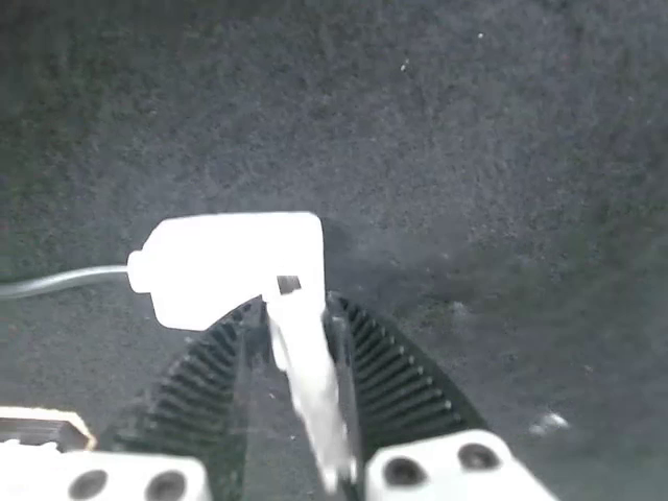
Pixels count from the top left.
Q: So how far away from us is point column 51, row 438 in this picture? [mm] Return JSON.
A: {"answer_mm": 186}
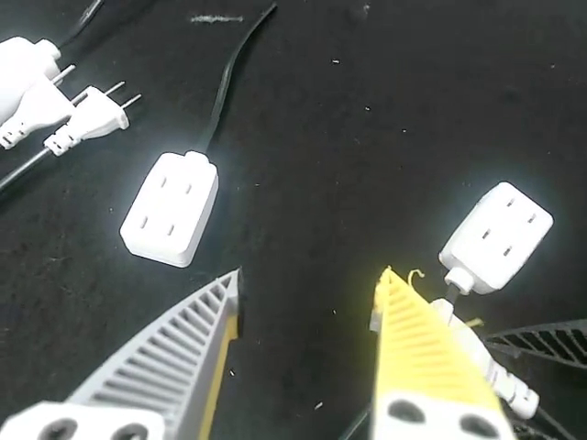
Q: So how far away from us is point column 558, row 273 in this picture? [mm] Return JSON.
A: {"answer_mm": 211}
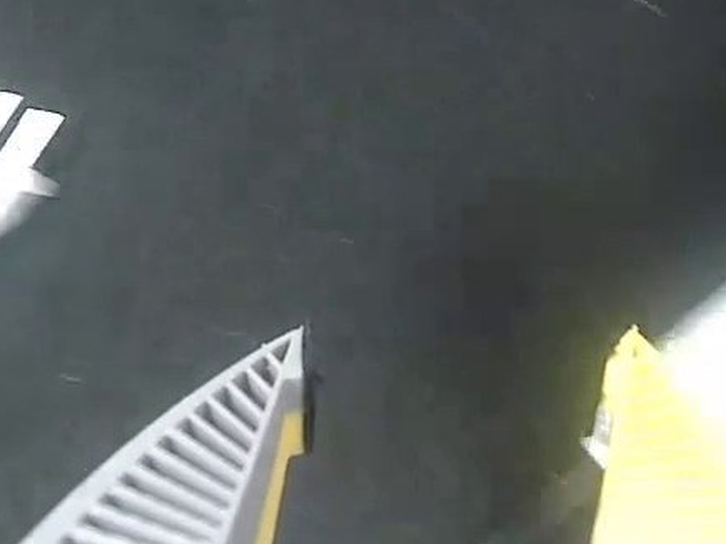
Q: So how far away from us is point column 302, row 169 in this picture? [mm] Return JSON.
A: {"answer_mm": 186}
